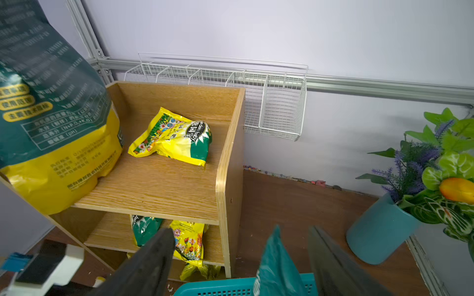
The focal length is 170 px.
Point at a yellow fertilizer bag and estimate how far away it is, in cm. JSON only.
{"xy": [61, 144], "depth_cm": 20.9}
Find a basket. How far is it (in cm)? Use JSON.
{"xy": [236, 287], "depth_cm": 35.2}
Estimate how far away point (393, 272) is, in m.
0.47
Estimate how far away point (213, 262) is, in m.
0.33
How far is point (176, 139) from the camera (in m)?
0.29
